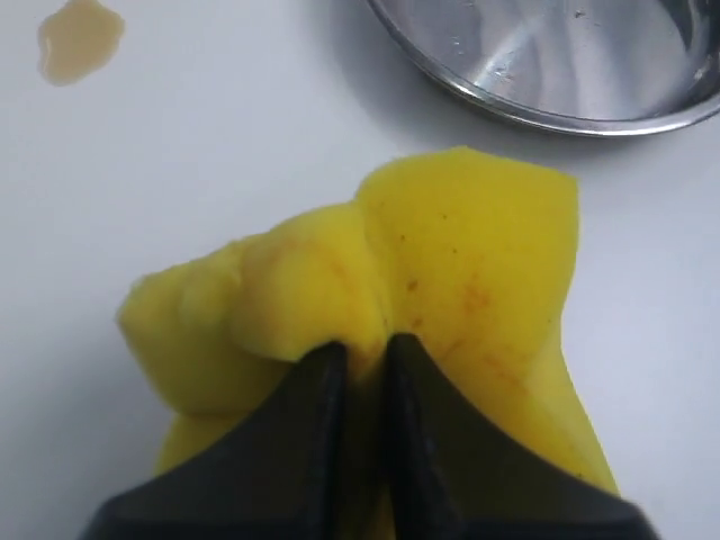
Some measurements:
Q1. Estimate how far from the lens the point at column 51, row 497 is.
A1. 21.8 cm

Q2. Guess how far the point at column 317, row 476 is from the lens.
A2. 6.4 cm

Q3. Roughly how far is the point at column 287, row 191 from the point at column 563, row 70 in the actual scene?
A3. 16.9 cm

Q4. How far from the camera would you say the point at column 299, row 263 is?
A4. 12.1 cm

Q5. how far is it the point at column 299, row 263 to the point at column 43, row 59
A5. 25.1 cm

